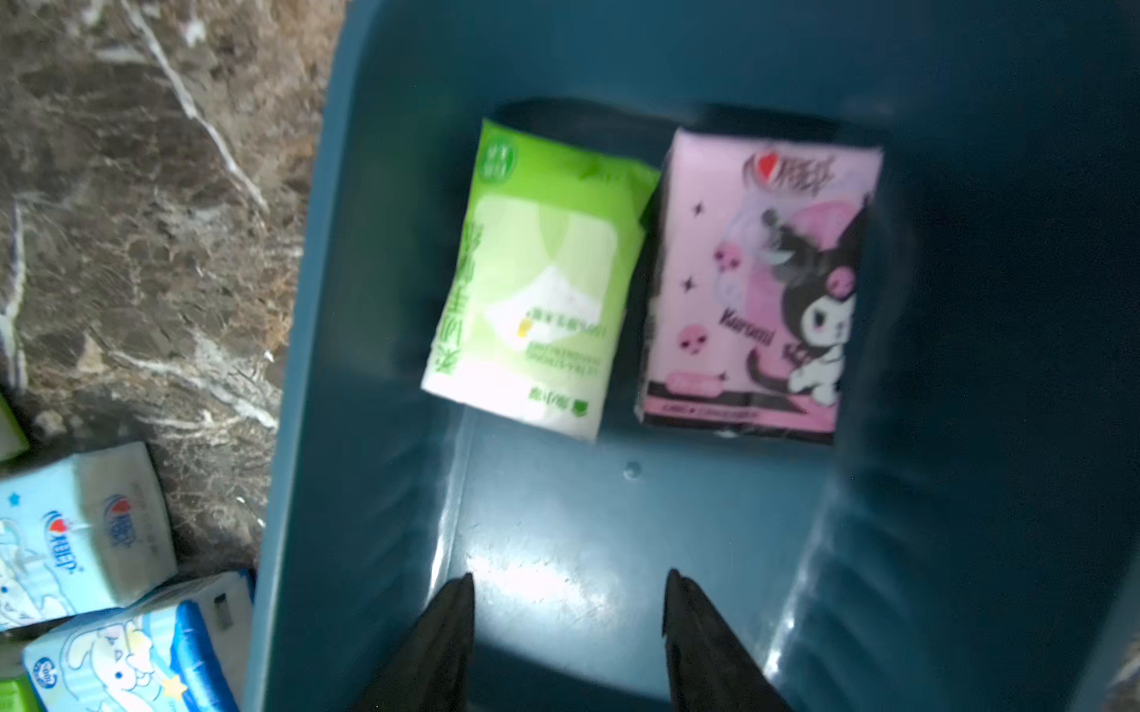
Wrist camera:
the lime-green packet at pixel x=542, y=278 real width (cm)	5
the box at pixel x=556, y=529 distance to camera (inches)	6
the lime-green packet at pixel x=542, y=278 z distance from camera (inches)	4
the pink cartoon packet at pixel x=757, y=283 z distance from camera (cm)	10
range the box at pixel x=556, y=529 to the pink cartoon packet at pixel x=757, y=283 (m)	0.10
